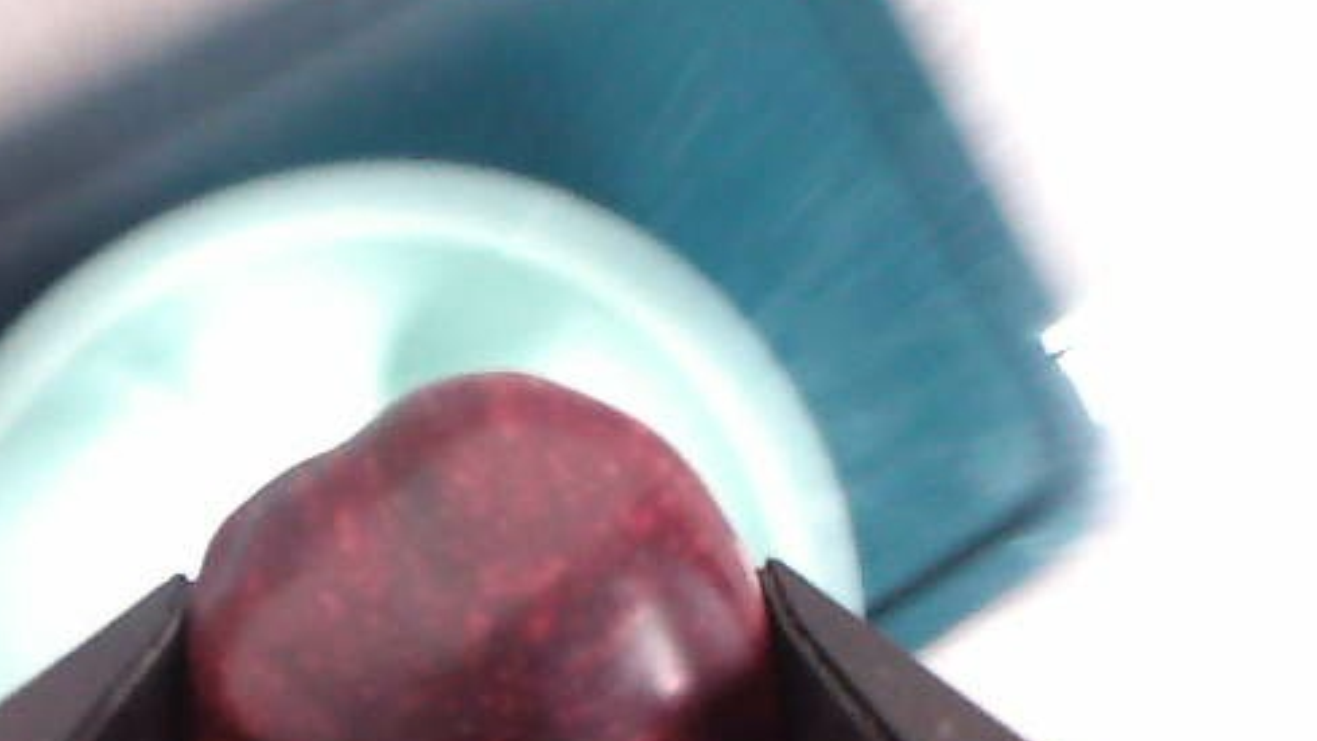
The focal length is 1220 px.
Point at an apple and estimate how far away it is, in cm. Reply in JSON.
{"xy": [483, 718], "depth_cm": 9.1}
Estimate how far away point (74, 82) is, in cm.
22.6
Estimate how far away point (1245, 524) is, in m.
0.253
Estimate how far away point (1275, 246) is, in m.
0.259
